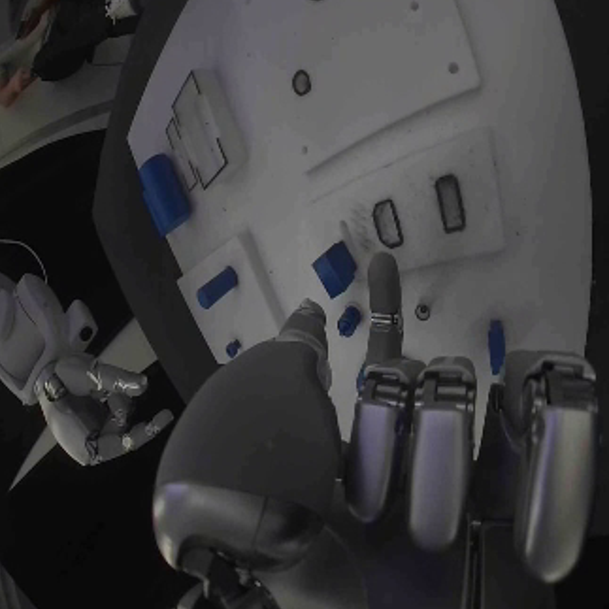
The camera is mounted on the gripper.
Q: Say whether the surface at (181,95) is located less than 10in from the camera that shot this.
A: yes
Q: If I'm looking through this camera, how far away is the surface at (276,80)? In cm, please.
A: 13.7cm
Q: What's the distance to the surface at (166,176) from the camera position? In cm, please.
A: 22.1cm
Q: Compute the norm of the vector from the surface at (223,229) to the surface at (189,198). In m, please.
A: 0.051m
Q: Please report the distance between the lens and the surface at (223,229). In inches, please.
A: 9.1in
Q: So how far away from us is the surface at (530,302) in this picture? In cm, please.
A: 11.0cm
